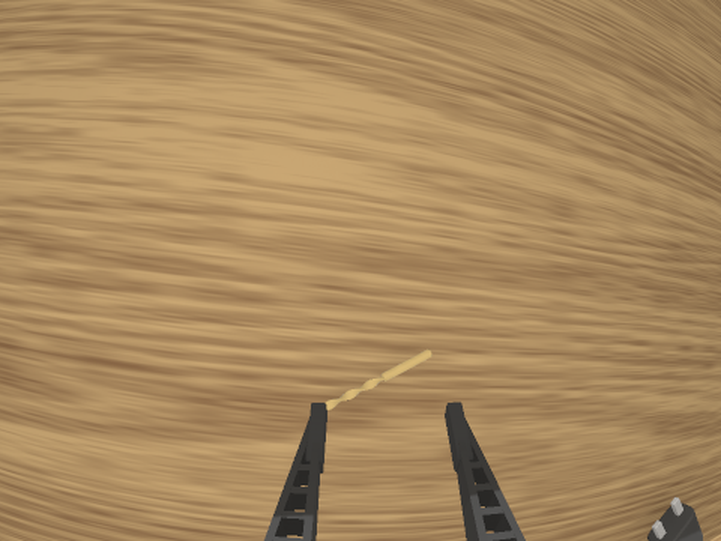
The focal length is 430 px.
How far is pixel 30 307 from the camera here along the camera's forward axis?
0.164 meters

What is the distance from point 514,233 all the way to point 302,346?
0.121 m

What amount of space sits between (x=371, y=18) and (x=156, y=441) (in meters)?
0.238

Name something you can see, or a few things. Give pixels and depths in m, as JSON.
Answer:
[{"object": "plug", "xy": [676, 525], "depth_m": 0.213}]

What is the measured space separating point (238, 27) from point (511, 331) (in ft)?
0.690

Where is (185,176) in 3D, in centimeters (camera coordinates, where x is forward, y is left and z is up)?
(18.4, 8.0, 4.3)

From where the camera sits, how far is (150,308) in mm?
177

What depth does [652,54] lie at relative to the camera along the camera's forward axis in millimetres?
257

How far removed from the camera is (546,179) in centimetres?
22.3

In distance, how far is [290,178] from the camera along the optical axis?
19.4 cm

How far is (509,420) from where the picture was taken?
0.208 meters

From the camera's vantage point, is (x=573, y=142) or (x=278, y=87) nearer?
(x=278, y=87)

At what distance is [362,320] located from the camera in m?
0.196

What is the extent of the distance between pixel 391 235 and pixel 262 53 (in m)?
0.112

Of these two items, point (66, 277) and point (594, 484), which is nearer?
point (66, 277)

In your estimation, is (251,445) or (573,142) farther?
(573,142)

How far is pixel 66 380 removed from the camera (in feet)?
0.544

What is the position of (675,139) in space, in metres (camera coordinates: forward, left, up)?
(0.253, -0.233, 0.098)
